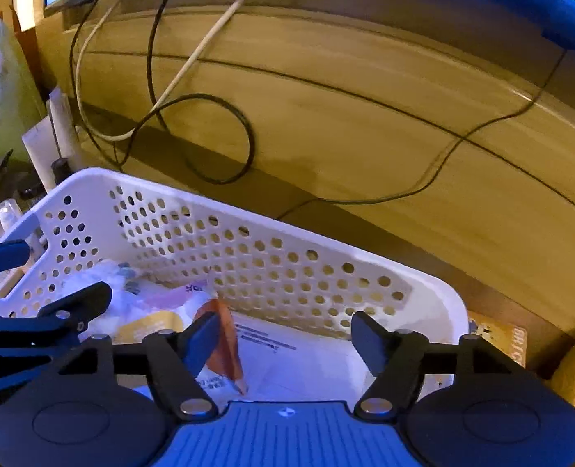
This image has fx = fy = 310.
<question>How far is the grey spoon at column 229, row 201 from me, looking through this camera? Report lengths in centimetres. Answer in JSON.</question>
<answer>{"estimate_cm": null}</answer>
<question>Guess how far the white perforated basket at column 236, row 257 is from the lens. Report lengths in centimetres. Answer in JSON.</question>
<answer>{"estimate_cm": 21.3}</answer>
